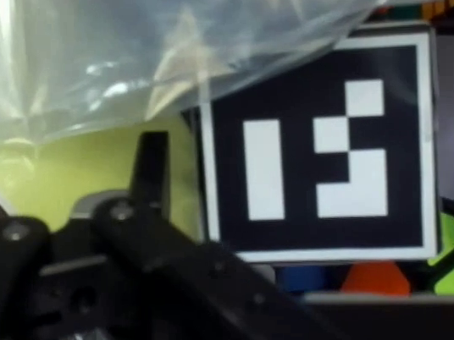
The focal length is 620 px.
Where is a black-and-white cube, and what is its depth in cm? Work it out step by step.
Location: (320, 136)
Edge pixels: (201, 150), (433, 141)
Size in pixels = sqrt((433 - 201)^2 + (150 - 141)^2) = 232 px
Physical size: about 5.5 cm
Depth = focal length * physical size / size in pixels = 620 * 5.5 / 232 = 14.7 cm
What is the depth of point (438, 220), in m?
0.148
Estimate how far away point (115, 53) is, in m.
0.146
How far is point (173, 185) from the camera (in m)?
0.187
